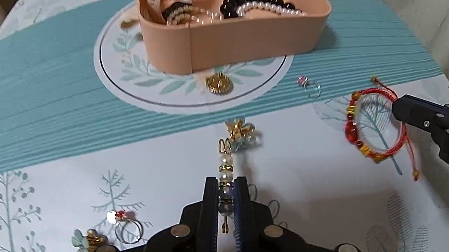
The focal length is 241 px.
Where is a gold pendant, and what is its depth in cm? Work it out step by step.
Pixel: (218, 83)
Opposite edges: (207, 89), (230, 78)
Apparent span = sqrt((230 - 207)**2 + (89 - 78)**2) = 25 px
Actual span ~ 2.1 cm
Distance = focal length * actual span / apparent span = 241 * 2.1 / 25 = 20.2 cm
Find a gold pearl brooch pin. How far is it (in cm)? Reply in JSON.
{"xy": [225, 162], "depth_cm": 13.7}
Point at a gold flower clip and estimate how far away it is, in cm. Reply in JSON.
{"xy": [242, 131], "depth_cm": 15.6}
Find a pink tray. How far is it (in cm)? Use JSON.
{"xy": [242, 43], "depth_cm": 18.5}
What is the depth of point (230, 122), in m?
0.159
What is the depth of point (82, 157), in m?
0.154
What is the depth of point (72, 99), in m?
0.181
